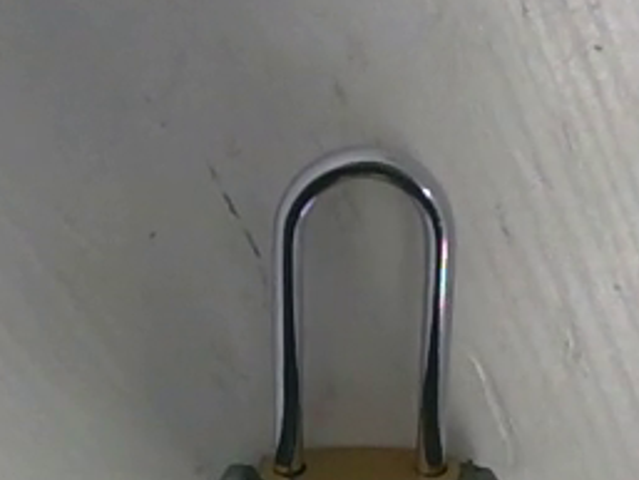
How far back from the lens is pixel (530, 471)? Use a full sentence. Pixel (530, 471) is at a depth of 14.5cm.
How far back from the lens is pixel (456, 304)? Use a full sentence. Pixel (456, 304) is at a depth of 13.6cm.
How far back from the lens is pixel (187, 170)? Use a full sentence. Pixel (187, 170) is at a depth of 13.1cm.
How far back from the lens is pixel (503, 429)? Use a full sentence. Pixel (503, 429) is at a depth of 14.2cm.
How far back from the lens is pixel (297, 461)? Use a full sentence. Pixel (297, 461) is at a depth of 14.1cm.
